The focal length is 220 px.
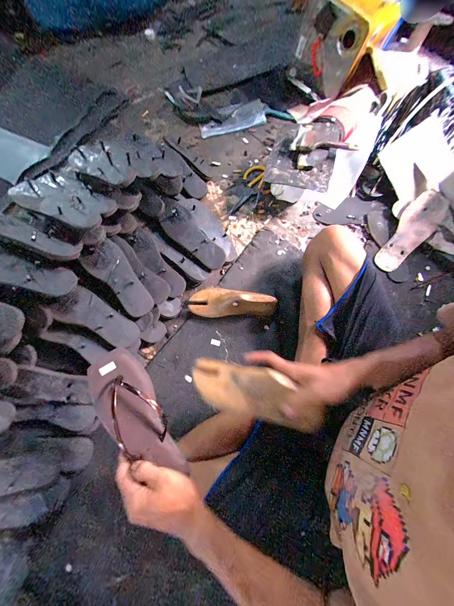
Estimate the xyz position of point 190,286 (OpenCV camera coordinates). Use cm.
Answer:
(-10.2, -4.6, 62.2)

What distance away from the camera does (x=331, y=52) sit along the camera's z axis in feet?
2.328

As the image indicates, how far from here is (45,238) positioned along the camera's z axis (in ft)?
1.512

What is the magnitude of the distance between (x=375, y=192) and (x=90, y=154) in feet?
2.725

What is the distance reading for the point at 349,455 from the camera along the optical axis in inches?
12.13

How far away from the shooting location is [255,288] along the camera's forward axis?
616mm

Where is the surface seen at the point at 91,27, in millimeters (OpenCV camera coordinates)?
(-414, -839, 673)

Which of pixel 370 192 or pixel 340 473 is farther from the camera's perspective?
pixel 370 192

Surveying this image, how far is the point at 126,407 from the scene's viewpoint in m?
0.357

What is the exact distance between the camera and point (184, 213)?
644 mm

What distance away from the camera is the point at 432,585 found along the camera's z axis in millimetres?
160

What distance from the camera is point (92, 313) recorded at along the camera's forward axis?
1.668ft

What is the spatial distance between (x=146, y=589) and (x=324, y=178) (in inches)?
41.82

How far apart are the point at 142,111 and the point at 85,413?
3.361ft

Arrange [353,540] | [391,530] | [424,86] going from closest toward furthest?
[391,530]
[353,540]
[424,86]

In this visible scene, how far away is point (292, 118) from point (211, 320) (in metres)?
0.827

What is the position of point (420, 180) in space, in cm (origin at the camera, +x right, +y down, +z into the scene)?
(56.2, -35.4, 64.2)

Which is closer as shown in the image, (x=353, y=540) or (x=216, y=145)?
(x=353, y=540)

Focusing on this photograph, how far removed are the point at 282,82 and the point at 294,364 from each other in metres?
1.147

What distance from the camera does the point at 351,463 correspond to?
29.5cm

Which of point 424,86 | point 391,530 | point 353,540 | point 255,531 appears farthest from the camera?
point 424,86

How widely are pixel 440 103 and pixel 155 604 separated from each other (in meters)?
1.408

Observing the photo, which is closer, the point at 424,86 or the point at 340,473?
the point at 340,473
